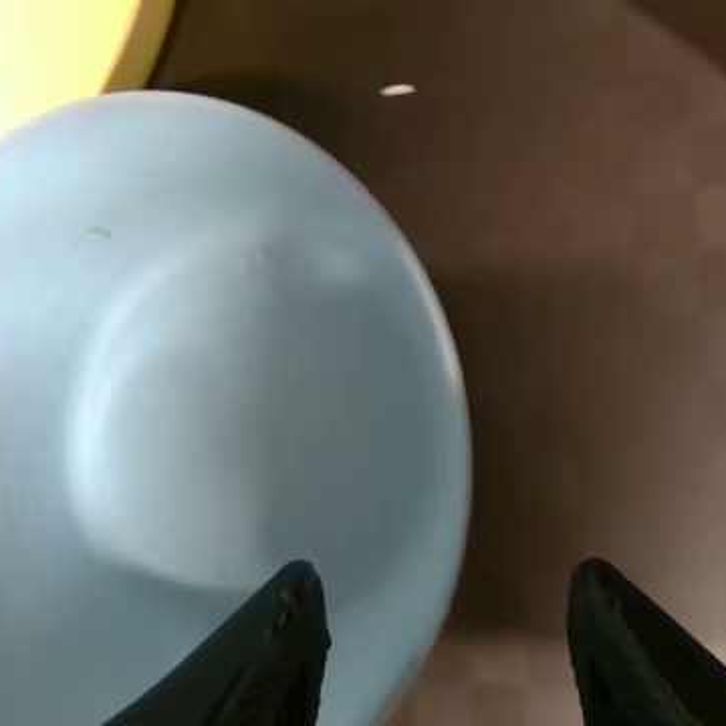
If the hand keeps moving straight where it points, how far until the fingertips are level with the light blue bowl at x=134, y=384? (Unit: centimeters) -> 4.6 cm
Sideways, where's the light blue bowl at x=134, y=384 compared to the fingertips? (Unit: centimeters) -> 6.0 cm left
